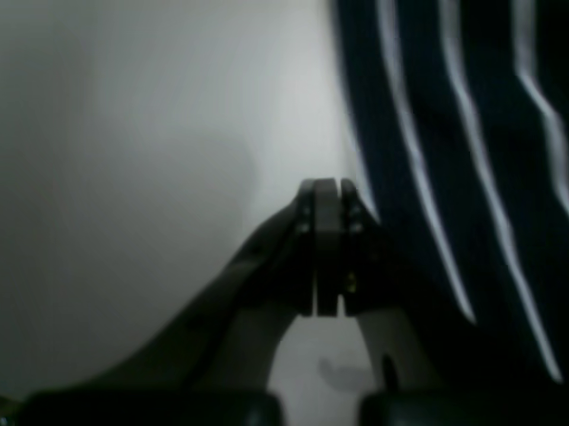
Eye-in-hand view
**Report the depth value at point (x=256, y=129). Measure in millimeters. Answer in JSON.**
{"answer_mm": 165}

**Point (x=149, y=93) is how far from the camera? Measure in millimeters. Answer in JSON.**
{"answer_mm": 193}

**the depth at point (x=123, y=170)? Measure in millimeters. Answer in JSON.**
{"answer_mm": 209}

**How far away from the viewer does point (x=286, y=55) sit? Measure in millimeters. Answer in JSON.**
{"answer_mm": 154}

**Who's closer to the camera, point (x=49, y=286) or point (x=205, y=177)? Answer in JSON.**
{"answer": "point (x=205, y=177)"}

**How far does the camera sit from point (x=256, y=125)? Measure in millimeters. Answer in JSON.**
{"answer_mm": 165}

